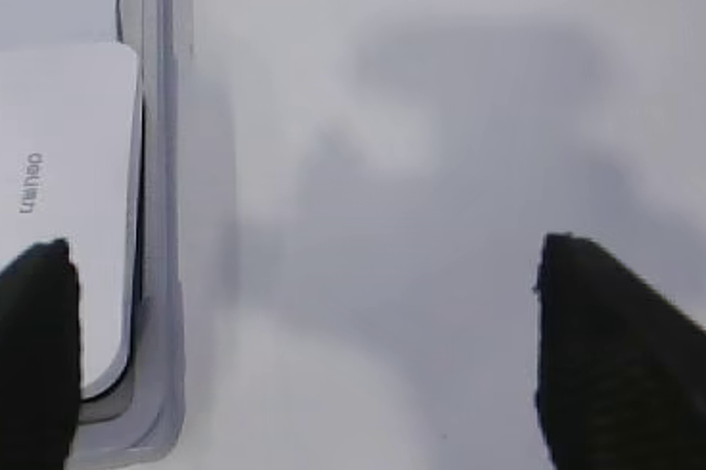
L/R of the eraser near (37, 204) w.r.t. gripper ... Left.
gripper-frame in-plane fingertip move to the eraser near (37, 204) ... 0.080 m left, 0.076 m down.
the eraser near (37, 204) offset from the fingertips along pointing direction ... 0.155 m.
